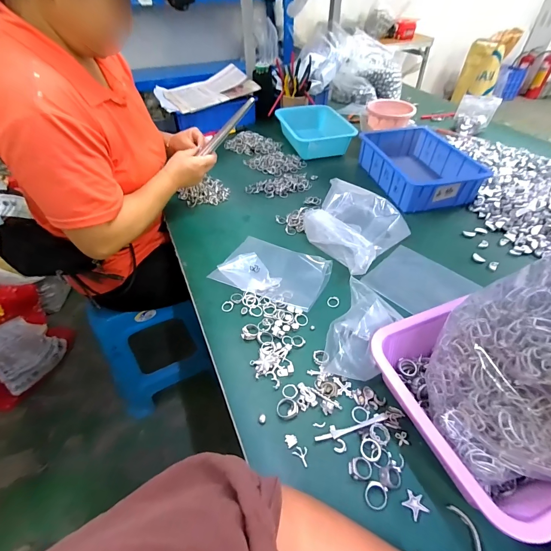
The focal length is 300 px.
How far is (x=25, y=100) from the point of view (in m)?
0.428

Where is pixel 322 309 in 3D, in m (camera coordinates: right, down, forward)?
(0.079, 0.057, 0.512)

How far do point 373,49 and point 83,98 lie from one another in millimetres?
1217

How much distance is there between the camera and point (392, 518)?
1.038ft

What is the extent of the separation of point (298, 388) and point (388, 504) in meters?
0.156

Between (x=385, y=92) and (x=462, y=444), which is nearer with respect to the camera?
(x=462, y=444)

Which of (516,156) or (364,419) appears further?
(516,156)

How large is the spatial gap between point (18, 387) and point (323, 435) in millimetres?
1239

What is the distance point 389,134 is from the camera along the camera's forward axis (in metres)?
0.846

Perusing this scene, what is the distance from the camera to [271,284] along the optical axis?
21.26 inches

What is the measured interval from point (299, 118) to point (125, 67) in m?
0.535

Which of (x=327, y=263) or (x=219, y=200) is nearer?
(x=327, y=263)

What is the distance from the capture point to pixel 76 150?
0.475 meters

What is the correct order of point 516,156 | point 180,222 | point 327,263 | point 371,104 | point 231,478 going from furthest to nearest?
point 371,104, point 516,156, point 180,222, point 327,263, point 231,478

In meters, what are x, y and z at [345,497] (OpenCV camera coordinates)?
(0.076, 0.243, 0.330)

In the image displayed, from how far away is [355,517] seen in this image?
1.048 feet

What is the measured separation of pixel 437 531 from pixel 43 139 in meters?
0.702

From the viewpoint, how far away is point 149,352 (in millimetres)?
1199

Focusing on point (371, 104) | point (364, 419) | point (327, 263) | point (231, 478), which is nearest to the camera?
point (231, 478)

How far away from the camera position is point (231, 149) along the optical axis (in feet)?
3.087

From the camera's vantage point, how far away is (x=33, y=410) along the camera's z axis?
43.12 inches

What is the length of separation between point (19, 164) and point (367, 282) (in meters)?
0.602

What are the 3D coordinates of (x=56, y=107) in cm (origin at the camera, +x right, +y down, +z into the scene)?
(-32.8, -25.2, 45.0)
